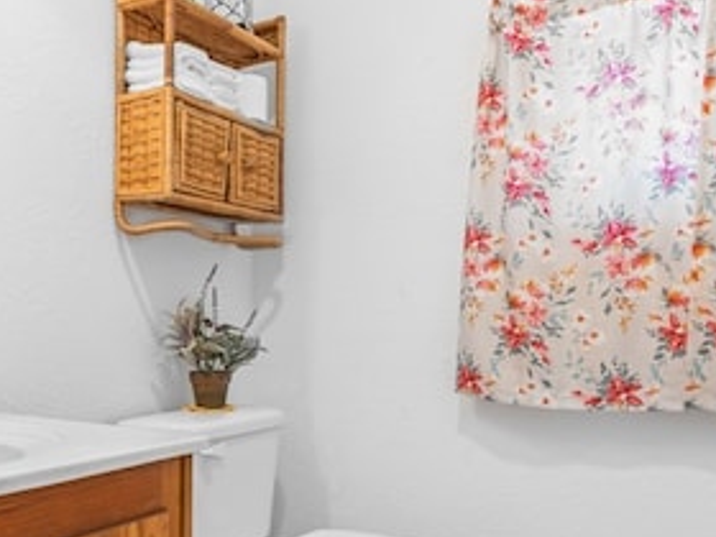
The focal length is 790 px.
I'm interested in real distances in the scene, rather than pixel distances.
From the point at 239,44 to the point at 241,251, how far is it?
551 millimetres

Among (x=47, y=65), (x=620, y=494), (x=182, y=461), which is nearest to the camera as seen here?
(x=182, y=461)

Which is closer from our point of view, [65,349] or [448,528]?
[65,349]

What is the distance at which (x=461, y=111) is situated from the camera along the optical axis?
6.66 ft

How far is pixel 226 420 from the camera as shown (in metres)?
1.70

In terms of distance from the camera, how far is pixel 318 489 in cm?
213

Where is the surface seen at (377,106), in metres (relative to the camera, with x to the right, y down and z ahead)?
(0.04, -0.41, 2.12)

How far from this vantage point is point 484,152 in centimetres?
193

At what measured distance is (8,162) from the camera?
1.44m

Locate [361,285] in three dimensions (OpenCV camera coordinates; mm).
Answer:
(1, 47, 2109)

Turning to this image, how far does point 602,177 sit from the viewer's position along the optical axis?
183 cm

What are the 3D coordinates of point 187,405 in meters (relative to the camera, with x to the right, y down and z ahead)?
(-0.42, 0.34, 1.89)

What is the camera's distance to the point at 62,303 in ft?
5.09

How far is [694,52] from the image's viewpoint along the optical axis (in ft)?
5.84

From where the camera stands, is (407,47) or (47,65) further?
(407,47)

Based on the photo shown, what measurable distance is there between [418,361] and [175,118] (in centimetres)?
86

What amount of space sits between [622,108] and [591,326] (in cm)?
46

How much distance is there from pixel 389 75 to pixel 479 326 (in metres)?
0.69

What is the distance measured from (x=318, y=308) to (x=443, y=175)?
1.54 feet

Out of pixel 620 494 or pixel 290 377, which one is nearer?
pixel 620 494

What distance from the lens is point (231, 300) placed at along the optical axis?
2150 mm

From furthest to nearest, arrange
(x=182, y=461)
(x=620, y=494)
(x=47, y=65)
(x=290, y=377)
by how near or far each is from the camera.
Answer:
(x=290, y=377), (x=620, y=494), (x=47, y=65), (x=182, y=461)

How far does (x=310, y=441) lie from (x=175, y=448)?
1.16 meters
